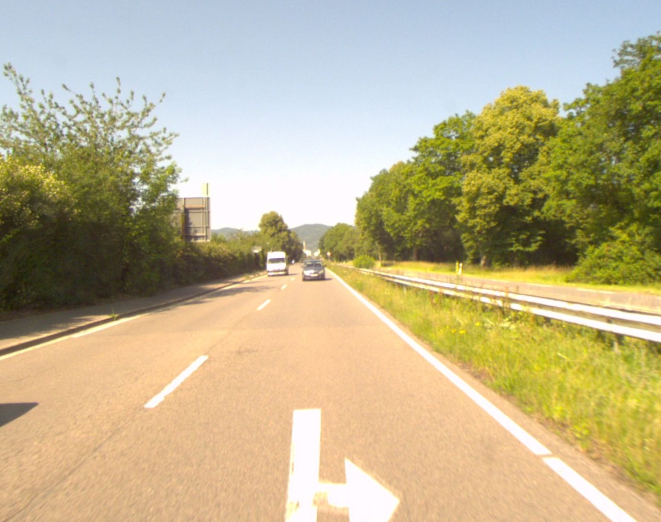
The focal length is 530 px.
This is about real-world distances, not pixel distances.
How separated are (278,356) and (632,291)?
80.2 feet

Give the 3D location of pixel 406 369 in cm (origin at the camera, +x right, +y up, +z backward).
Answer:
(136, -199, -972)

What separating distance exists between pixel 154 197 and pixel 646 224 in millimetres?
23879

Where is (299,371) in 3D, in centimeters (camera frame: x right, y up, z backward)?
(-59, -202, -962)

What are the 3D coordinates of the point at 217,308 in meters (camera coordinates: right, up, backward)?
(-4.24, -1.75, -19.27)

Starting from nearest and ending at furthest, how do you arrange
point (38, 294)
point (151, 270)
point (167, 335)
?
point (167, 335) → point (38, 294) → point (151, 270)

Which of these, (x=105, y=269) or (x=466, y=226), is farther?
(x=466, y=226)

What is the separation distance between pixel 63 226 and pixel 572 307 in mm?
22623

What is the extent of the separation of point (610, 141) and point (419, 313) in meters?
19.4

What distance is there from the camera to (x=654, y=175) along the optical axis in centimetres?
2439

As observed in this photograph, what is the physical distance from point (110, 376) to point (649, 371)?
7351 mm

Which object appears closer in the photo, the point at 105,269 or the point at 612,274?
the point at 105,269

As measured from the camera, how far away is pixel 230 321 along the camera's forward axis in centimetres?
1440

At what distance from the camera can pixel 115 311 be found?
18.0 meters

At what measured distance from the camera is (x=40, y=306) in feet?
54.3

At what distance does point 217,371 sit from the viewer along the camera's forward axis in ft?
26.6

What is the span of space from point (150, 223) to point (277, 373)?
63.1ft

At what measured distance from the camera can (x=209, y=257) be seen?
41.1 meters

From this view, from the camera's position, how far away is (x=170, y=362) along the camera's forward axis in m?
8.99

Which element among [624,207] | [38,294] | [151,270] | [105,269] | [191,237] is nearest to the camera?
[38,294]

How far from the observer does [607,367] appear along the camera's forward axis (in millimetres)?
7035

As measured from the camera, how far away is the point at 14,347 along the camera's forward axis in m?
10.9

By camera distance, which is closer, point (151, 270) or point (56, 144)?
point (56, 144)
